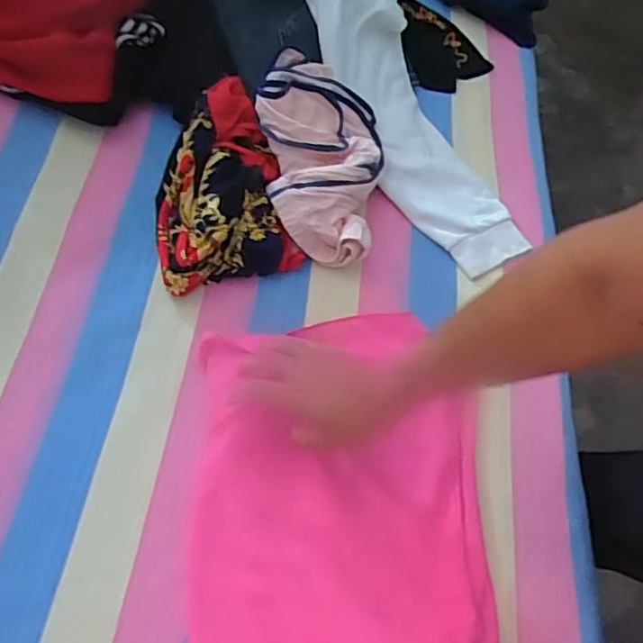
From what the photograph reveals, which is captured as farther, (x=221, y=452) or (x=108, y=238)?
(x=108, y=238)

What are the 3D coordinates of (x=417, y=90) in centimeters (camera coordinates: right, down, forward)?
(12.6, -30.4, 77.6)

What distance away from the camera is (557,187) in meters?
1.419

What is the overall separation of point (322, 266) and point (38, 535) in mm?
377

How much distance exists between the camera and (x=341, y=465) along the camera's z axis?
1.767 feet

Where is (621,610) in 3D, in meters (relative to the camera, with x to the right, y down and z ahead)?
(0.467, 0.449, 0.917)

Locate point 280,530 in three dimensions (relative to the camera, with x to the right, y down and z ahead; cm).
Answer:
(-3.6, 18.2, 51.2)

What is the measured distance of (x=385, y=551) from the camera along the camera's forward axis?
51.4cm

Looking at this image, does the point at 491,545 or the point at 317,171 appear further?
the point at 317,171

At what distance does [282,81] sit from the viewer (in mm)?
657

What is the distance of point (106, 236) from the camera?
0.661 meters

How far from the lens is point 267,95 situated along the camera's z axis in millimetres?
655

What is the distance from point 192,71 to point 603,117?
4.055 feet

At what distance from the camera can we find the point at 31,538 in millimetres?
512

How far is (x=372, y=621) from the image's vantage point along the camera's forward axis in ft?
1.594

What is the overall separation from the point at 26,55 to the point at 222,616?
0.620 m

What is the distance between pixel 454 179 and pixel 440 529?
40.9cm

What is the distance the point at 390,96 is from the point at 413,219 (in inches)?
6.80

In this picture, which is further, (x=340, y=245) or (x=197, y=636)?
(x=340, y=245)

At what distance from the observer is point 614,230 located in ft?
1.066

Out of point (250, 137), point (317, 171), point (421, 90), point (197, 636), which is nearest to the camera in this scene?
point (197, 636)

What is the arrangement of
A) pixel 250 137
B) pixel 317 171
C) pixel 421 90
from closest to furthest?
pixel 317 171 < pixel 250 137 < pixel 421 90

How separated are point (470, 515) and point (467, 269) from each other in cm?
27.4
